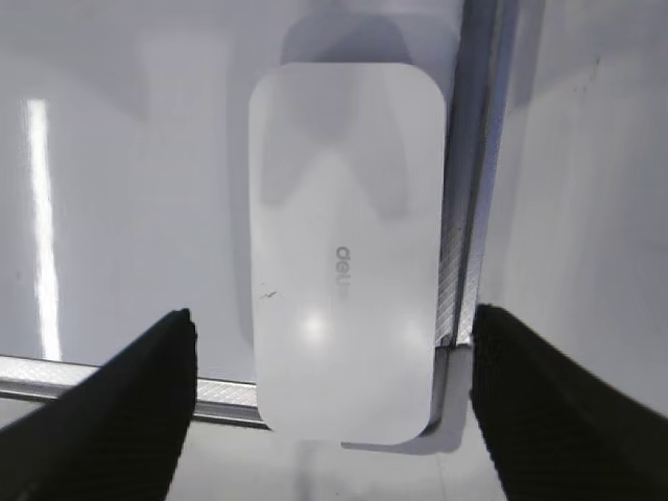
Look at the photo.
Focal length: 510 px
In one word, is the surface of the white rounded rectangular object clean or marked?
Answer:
Marked
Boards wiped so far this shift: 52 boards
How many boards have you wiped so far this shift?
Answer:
52 boards
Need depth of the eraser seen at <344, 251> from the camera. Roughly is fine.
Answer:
175 mm.
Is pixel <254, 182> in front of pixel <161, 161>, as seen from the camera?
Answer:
Yes.
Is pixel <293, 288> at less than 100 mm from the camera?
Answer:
No.
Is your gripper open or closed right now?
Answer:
It is open
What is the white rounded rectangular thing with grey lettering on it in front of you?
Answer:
a whiteboard eraser
